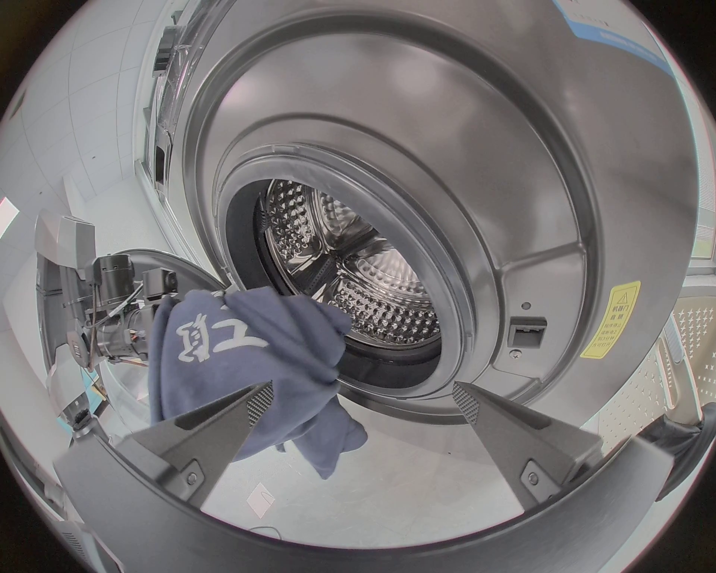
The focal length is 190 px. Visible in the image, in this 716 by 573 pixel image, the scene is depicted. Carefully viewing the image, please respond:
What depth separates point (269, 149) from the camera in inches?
3.88

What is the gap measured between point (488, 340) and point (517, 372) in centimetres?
4.0

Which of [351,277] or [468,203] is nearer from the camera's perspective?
[468,203]

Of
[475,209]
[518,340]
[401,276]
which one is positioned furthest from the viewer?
[401,276]

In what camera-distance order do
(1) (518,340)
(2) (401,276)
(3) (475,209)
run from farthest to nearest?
(2) (401,276), (1) (518,340), (3) (475,209)

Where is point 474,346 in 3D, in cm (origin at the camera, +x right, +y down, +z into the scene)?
(7.8, 4.1, 11.9)

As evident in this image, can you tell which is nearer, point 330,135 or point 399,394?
point 330,135

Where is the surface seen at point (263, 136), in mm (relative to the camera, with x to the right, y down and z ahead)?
(-62, -97, 98)

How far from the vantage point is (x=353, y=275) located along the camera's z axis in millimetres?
559

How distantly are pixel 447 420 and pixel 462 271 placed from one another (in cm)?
23.0

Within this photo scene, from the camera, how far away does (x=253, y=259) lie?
27.5cm

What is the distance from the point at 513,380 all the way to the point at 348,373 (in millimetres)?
238

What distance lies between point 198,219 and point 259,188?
4.95 inches

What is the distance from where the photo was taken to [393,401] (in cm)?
27.5

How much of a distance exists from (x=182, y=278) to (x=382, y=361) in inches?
13.89

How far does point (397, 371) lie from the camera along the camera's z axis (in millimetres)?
265

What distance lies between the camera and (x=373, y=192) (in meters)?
0.089

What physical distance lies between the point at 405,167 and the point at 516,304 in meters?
0.091

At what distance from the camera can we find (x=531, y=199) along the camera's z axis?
5.6 cm

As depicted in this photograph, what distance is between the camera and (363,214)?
98 millimetres

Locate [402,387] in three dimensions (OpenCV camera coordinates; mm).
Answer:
(54, 129, 228)

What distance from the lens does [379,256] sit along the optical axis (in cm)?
49.3

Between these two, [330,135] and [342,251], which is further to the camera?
[342,251]
